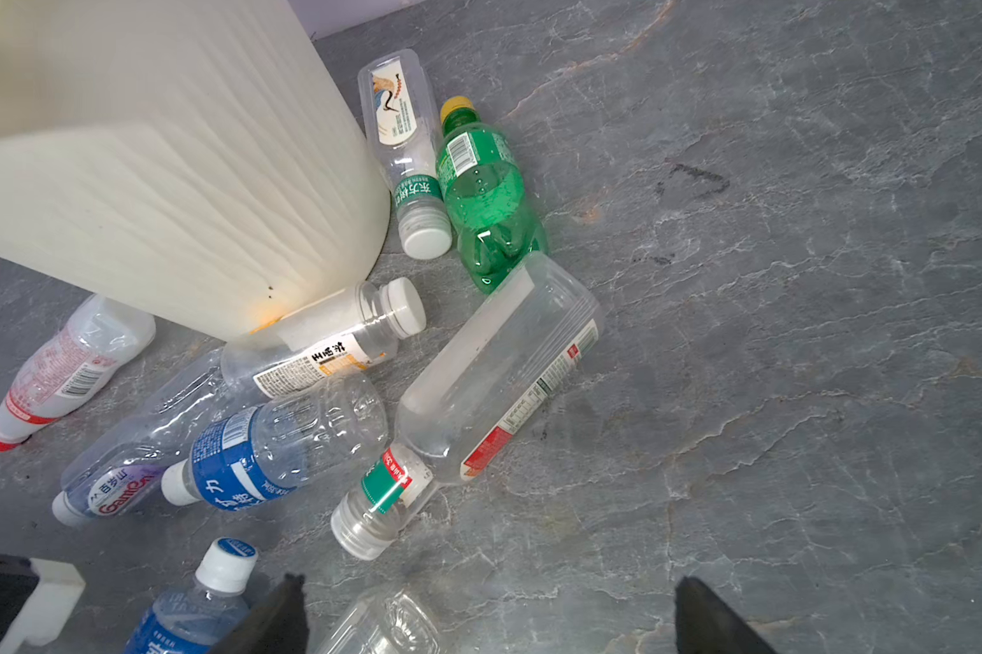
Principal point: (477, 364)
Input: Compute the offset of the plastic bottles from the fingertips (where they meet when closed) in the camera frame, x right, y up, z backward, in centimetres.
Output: (-12.4, -0.3, -18.3)
